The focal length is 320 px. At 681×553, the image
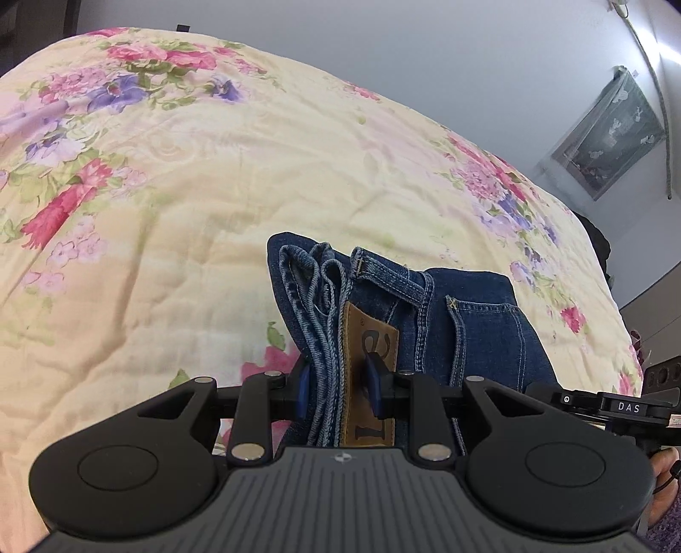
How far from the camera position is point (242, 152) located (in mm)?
343

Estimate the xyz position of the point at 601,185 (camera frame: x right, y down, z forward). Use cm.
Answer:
(224.4, -84.3, 195.7)

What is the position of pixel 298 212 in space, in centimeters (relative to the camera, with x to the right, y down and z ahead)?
(-4.6, -7.5, 33.1)

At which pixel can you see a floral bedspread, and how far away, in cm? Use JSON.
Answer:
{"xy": [213, 192], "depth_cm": 28.9}

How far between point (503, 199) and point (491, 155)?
27.8cm

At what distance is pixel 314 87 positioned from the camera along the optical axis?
1.803 feet

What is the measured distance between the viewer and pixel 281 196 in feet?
1.093

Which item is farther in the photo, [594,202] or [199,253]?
[594,202]

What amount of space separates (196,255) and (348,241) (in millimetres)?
162

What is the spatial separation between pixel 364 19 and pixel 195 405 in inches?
71.11

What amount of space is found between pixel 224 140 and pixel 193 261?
18.5 centimetres

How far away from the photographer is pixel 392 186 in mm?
448

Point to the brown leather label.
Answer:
[356, 361]

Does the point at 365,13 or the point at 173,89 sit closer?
the point at 173,89

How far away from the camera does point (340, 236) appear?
0.341m

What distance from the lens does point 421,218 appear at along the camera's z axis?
1.429 ft

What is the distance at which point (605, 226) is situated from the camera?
2.257 meters

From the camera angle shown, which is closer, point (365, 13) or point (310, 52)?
point (365, 13)

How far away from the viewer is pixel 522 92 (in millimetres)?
1469
